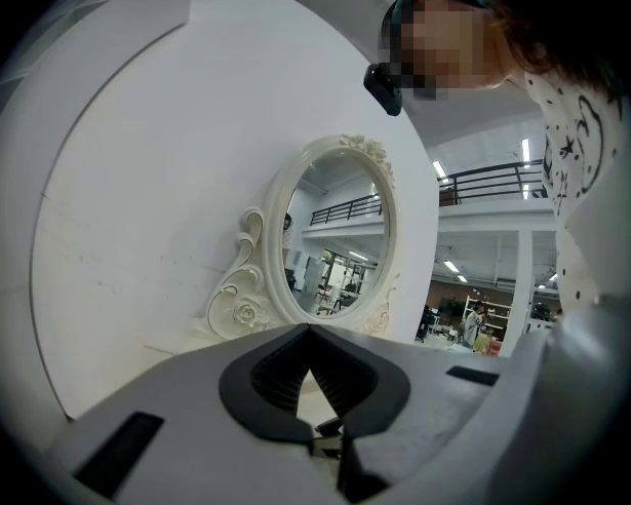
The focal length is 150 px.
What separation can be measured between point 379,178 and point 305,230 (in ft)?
1.26

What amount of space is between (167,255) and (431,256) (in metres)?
1.32

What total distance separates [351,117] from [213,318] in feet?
2.65

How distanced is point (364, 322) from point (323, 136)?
0.67 meters

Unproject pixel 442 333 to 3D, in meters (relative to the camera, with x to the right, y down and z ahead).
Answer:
(5.059, 3.208, 4.769)

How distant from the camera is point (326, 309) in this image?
47.1 cm

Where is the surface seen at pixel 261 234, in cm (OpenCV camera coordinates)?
(-12.1, -4.0, 33.0)

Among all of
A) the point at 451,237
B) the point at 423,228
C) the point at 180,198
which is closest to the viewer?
the point at 180,198

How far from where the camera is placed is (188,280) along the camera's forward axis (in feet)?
0.98

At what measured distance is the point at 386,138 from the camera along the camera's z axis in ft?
2.01

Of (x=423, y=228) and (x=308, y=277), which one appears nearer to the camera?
(x=308, y=277)

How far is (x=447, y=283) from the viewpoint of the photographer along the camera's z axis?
5.50 m

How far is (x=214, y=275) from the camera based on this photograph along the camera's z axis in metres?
0.33

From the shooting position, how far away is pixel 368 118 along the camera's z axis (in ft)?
1.80

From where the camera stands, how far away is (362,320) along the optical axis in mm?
529

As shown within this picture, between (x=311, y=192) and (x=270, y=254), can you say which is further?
(x=311, y=192)

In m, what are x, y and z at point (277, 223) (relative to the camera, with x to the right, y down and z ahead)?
(-0.086, -0.067, 0.342)

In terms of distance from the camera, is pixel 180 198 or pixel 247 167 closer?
pixel 180 198

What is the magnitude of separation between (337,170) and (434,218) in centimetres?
94.3

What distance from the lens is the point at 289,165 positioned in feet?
1.17

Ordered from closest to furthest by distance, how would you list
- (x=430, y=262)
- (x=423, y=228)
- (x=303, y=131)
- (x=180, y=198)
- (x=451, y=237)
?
(x=180, y=198) → (x=303, y=131) → (x=423, y=228) → (x=430, y=262) → (x=451, y=237)

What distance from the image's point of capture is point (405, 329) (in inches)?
30.89

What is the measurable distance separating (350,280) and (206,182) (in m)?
0.51
